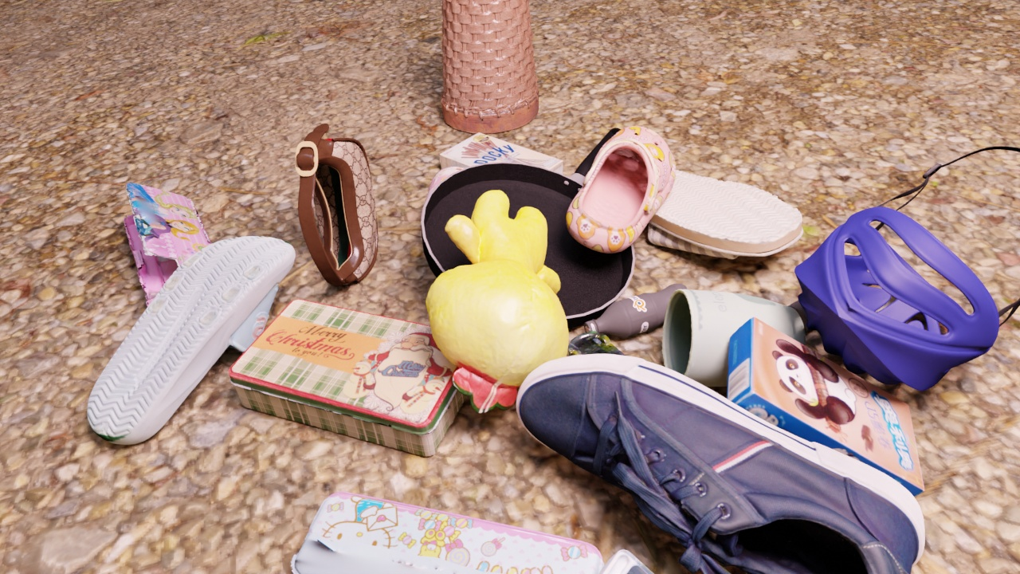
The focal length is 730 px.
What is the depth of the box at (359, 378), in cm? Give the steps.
Opposite edges: (249, 346), (462, 405)
Physical span parallel to the image plane: about 20.0 cm
Span in the image = sqrt((462 - 249)^2 + (405 - 346)^2) = 221 px
Depth = focal length * physical span / span in the image = 730 * 20.0 / 221 = 66.1 cm
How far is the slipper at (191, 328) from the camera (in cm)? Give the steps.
Opposite edges: (260, 237), (99, 435)
Physical span parallel to the image plane: about 24.5 cm
Span in the image = sqrt((260 - 99)^2 + (435 - 237)^2) = 255 px
Depth = focal length * physical span / span in the image = 730 * 24.5 / 255 = 70.1 cm
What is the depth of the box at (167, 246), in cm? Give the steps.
Opposite edges: (128, 183), (158, 292)
Physical span parallel to the image plane: about 12.7 cm
Span in the image = sqrt((158 - 128)^2 + (292 - 183)^2) = 113 px
Depth = focal length * physical span / span in the image = 730 * 12.7 / 113 = 82.0 cm
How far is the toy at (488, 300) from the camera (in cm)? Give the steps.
Opposite edges: (463, 214), (506, 407)
Physical span parallel to the image plane: about 17.1 cm
Span in the image = sqrt((506 - 463)^2 + (407 - 214)^2) = 198 px
Depth = focal length * physical span / span in the image = 730 * 17.1 / 198 = 63.0 cm
